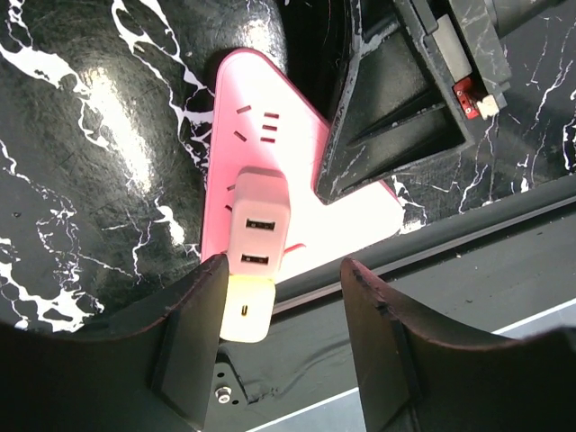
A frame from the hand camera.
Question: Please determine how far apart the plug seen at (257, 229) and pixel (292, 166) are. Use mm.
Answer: 47 mm.

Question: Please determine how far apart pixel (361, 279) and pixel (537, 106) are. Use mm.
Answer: 240 mm.

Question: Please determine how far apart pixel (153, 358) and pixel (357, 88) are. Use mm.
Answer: 135 mm.

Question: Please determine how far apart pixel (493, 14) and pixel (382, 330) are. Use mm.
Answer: 131 mm.

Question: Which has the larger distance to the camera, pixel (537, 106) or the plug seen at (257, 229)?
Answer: Pixel (537, 106).

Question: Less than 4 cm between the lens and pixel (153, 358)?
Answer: No.

